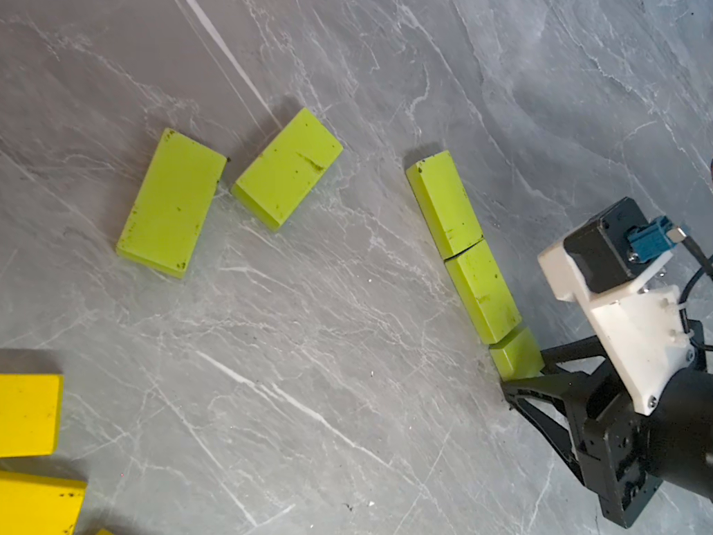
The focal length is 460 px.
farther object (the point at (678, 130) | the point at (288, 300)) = the point at (678, 130)
